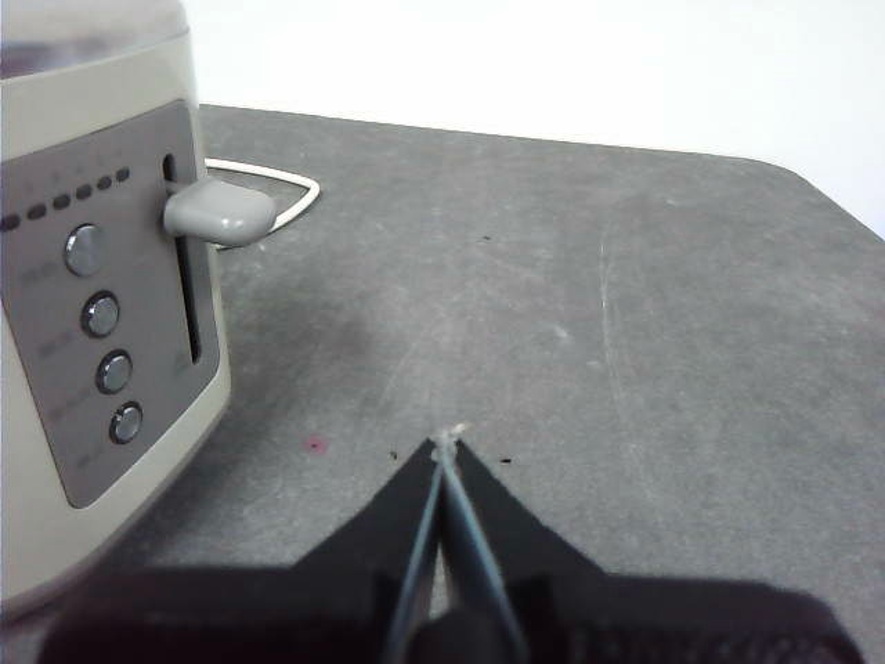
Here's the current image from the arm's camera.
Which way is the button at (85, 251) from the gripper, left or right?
left
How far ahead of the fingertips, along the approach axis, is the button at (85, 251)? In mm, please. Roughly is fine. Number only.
51
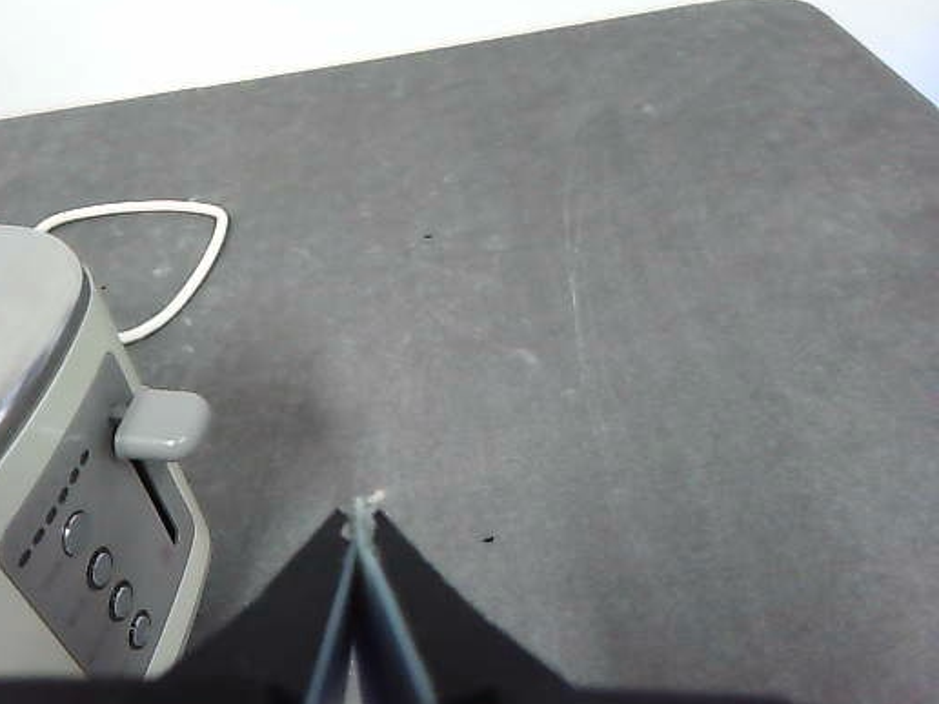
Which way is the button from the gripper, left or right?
left
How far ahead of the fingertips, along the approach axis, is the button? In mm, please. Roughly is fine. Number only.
117
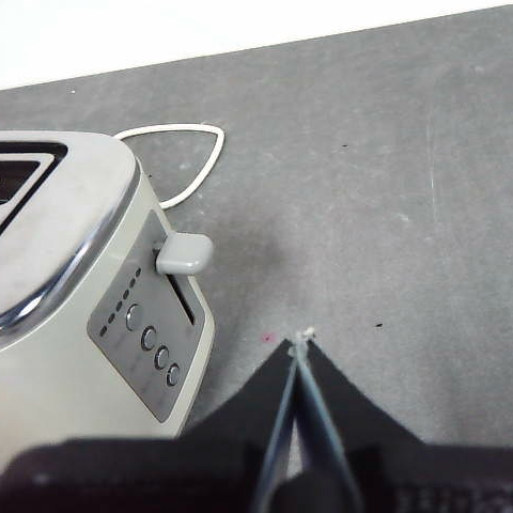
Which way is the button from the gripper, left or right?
left
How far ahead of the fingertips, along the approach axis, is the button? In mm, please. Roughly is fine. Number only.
112
